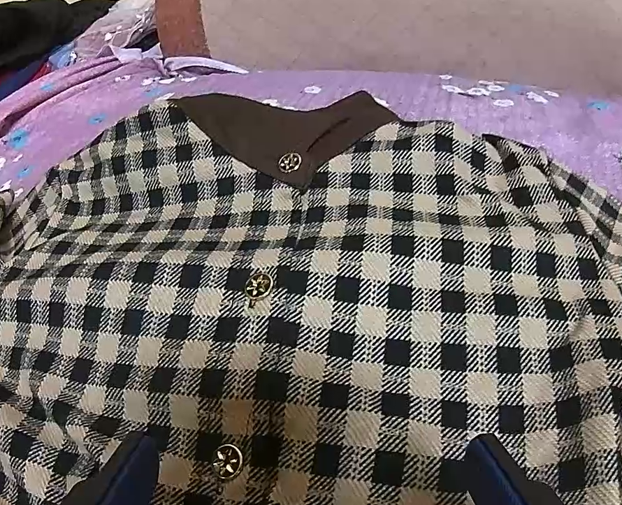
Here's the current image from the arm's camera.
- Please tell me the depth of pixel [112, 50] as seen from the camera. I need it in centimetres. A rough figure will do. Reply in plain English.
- Relative to the camera, pixel [112, 50] sits at a depth of 51 cm.
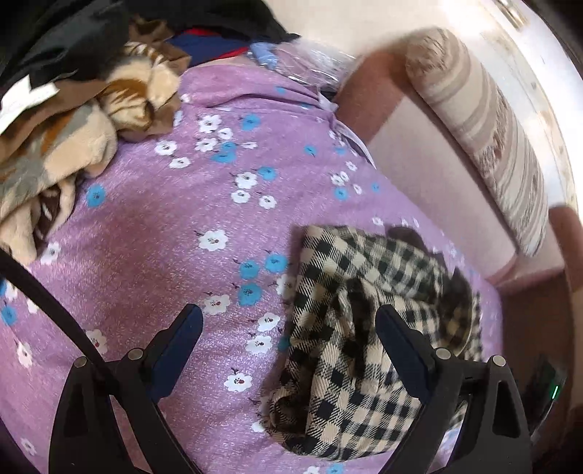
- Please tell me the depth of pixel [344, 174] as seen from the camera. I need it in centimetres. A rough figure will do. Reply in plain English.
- Relative to the camera, pixel [344, 174] sits at a depth of 34 cm.
